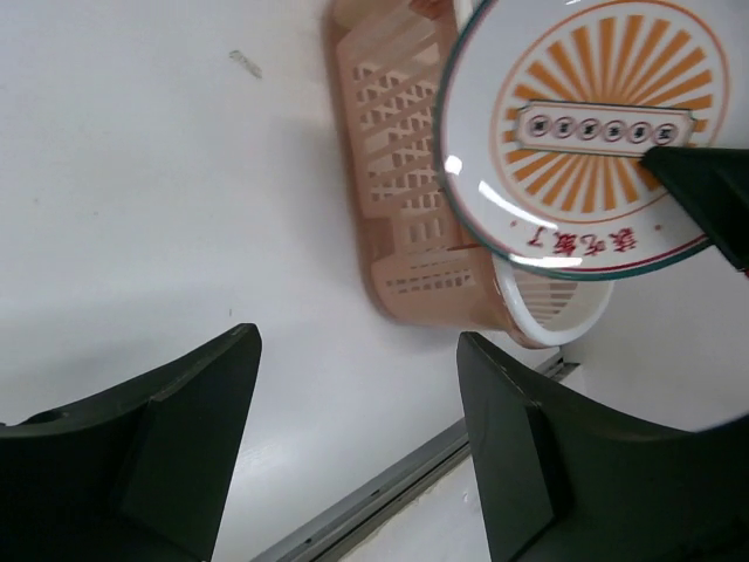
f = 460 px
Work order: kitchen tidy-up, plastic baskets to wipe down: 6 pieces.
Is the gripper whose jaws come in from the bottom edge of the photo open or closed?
Open
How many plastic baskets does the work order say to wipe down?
The work order says to wipe down 6 pieces.
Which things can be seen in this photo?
A patterned plate, a pinkish plastic basket, dark gripper parts, a white surface and a metal strip are in view.
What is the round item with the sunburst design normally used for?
Serving food
Tell me whether the jaws would still fall short of the held plate located at [585, 117] once pushed 7 centimeters along their axis.
yep
